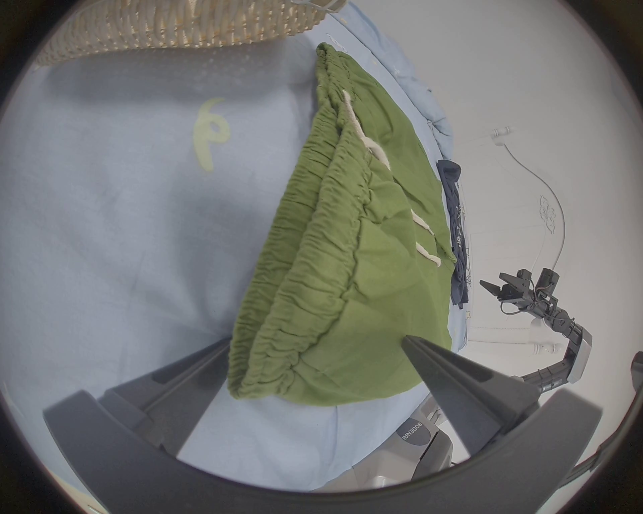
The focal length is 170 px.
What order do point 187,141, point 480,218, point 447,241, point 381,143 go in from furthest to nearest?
point 480,218, point 447,241, point 381,143, point 187,141

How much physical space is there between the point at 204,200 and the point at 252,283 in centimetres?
4.6

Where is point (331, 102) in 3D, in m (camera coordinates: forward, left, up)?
(0.104, -0.007, 0.117)

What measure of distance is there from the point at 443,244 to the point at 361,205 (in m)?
0.28

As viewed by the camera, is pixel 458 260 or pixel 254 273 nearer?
pixel 254 273

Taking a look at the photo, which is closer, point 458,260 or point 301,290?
point 301,290

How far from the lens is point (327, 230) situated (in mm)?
80

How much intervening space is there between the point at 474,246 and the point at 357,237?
1.10 metres

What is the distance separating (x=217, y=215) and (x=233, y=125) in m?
0.06

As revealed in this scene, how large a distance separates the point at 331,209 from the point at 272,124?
7.8 centimetres

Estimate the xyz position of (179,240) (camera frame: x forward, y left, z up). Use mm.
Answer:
(62, 62, 7)

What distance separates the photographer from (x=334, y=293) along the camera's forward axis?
78mm

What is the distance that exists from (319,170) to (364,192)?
0.03m

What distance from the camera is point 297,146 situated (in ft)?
0.36

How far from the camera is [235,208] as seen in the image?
8.1 centimetres

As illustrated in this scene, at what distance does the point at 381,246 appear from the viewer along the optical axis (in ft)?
0.32

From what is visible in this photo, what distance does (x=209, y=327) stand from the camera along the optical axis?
0.07m

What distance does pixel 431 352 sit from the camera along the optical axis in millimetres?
67

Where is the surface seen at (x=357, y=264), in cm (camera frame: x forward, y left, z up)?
(8.7, -1.8, -0.4)

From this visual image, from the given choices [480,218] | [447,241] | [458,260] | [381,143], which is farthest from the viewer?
[480,218]

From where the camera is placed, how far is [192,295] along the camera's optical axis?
6.4cm

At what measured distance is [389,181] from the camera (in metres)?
0.12

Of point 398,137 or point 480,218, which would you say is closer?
point 398,137
